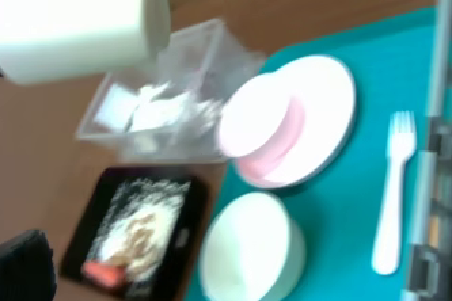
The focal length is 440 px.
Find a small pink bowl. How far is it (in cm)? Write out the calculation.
Pixel: (259, 126)
Edge pixels: (233, 157), (287, 89)
Apparent size = sqrt((287 - 233)**2 + (157 - 89)**2) = 87 px
True size ~ 10.6 cm
Distance from the camera = focal length * true size / apparent size = 440 * 10.6 / 87 = 53.6 cm
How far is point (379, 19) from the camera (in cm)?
57.0
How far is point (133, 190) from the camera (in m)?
0.742
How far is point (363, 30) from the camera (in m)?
0.558
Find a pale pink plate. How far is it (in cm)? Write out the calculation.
Pixel: (316, 82)
Edge pixels: (275, 187), (330, 57)
Apparent size = sqrt((330 - 275)**2 + (187 - 57)**2) = 141 px
True size ~ 17.6 cm
Distance from the camera = focal length * true size / apparent size = 440 * 17.6 / 141 = 54.9 cm
